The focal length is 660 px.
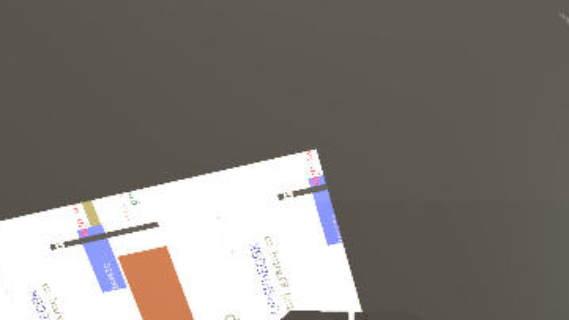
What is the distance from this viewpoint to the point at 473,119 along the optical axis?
17.5 centimetres

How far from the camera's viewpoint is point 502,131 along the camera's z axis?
175 mm

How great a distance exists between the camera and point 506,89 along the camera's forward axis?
17.1 centimetres

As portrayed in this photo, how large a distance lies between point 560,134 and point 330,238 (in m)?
0.070

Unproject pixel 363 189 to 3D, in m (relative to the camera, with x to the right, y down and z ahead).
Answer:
(0.022, 0.008, 0.186)

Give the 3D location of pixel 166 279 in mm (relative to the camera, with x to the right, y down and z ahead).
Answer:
(-35, 36, 204)

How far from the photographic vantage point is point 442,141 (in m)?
0.178

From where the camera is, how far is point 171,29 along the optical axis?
177 millimetres

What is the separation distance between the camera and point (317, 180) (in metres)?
0.186

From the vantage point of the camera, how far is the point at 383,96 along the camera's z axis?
0.176 meters

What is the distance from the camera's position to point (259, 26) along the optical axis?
0.570 ft

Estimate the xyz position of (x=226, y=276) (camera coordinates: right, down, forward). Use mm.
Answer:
(-17, 35, 201)

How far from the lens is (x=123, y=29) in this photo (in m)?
0.179
